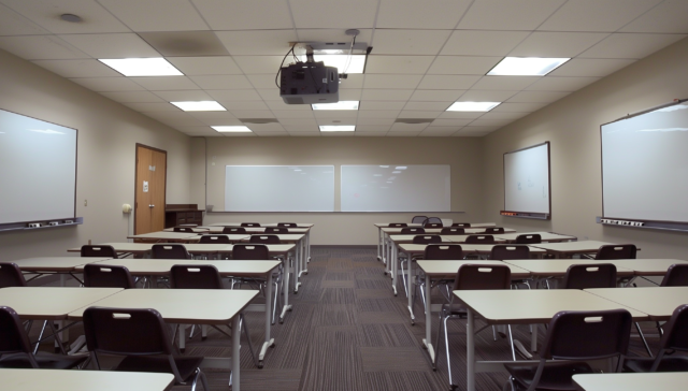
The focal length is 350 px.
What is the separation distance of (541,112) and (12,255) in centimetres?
802

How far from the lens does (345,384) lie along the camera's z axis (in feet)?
7.61

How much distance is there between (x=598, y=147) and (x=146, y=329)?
563 centimetres

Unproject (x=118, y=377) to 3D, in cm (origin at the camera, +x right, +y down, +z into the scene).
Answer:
(-68, 55, 106)

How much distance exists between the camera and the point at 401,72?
176 inches

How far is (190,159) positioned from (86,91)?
3.71m

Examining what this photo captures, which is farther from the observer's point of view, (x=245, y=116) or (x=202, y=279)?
(x=245, y=116)

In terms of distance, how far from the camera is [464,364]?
2588mm

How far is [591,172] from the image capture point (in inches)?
195

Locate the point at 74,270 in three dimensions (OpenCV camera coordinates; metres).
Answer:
(-2.03, 0.56, 2.63)

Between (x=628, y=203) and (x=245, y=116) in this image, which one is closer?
(x=628, y=203)

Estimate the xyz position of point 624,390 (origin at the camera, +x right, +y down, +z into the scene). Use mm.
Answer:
(784, 546, 976)

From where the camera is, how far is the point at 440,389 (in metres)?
2.25

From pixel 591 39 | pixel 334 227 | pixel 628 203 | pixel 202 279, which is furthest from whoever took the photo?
pixel 334 227

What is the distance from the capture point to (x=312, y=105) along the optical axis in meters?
5.96

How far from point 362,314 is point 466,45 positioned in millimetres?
3066

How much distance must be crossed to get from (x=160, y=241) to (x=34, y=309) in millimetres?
3166

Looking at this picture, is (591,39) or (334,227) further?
(334,227)

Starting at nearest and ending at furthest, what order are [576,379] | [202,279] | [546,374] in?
[576,379] < [546,374] < [202,279]

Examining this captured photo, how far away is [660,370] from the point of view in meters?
1.63

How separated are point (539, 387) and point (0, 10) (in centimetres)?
480

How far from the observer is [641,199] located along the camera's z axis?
411cm

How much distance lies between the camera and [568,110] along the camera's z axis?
5492 mm
